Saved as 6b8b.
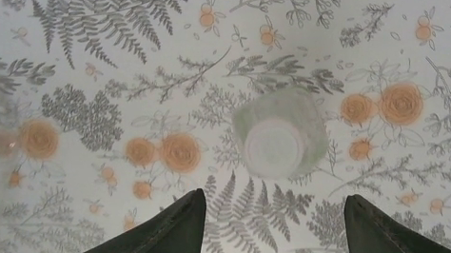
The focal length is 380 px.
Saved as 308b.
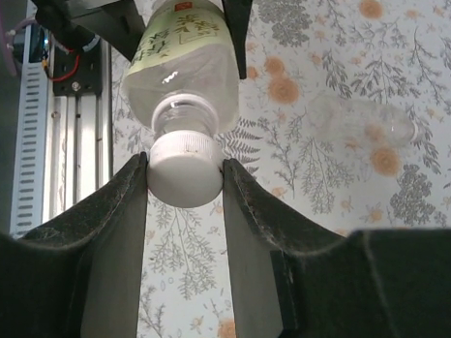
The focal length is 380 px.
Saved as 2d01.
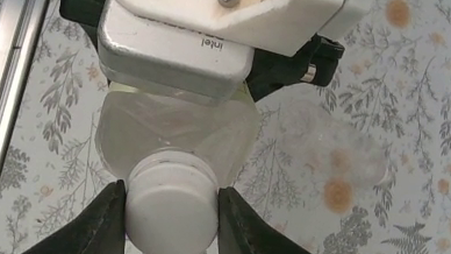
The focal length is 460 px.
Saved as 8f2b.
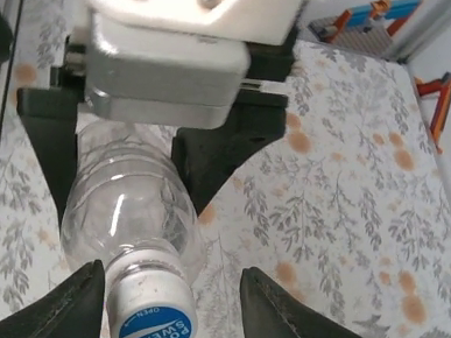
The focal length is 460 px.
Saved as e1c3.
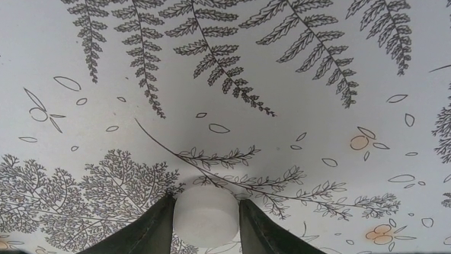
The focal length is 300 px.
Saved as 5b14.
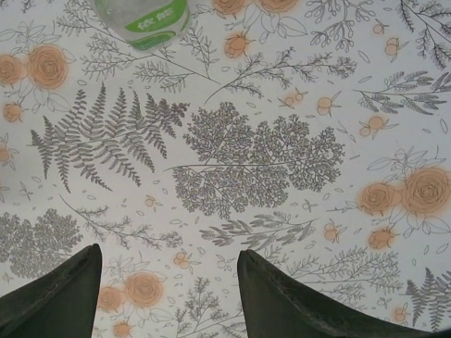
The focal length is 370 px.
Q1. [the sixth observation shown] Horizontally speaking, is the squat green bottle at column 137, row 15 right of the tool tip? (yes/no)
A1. no

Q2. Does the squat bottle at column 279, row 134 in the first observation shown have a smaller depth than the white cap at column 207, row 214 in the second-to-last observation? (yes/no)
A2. no

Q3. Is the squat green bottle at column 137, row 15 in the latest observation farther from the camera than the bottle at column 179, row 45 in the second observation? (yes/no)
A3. yes

